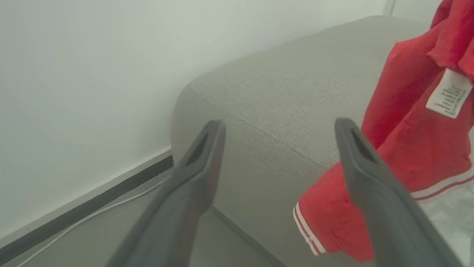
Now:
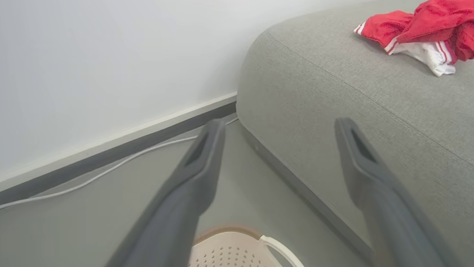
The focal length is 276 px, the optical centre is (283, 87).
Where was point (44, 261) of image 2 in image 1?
out of view
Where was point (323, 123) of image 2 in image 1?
[244, 171]
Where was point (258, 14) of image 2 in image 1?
[185, 66]
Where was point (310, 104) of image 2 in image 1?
[231, 154]
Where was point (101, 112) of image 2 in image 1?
[24, 192]
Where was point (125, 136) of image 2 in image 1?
[55, 211]
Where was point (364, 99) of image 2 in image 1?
[275, 143]
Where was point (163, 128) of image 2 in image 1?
[99, 195]
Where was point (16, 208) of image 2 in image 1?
out of view
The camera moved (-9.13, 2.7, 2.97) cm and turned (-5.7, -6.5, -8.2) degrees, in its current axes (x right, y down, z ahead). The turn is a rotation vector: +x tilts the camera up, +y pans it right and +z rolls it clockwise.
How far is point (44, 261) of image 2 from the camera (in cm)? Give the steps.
Same point in image 1: out of view, so can't triangulate
Depth ~ 43.9 cm
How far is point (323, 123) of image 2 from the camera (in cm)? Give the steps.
Same point in image 1: (244, 171)
Lens distortion: small
With the camera's turn undone = (244, 171) rotated by (5.7, 6.5, 8.2) degrees = (267, 137)
Shift in x = 267 - 323 = -56 px
Pixels from centre = 267 - 283 = -16 px
Depth = (focal length * move right - pixels from centre * move ahead) / shift = (276 * (-9.13) - (-16) * 2.97) / (-56) = (-2519.88 - (-47.52)) / (-56) = -2472.36 / (-56) = 44.1 cm
